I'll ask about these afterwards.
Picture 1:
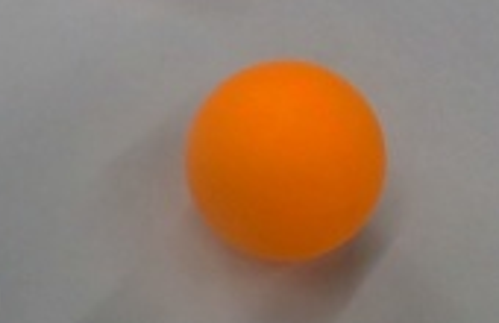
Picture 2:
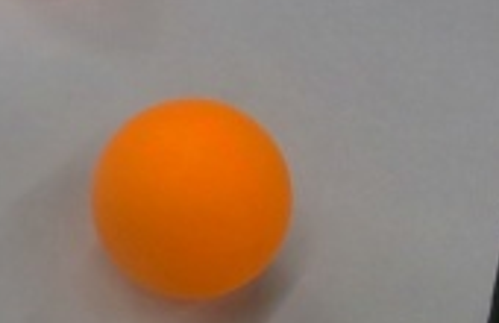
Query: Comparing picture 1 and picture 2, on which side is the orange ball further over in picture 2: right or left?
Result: Left
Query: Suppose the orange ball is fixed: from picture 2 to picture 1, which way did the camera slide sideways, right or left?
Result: Left
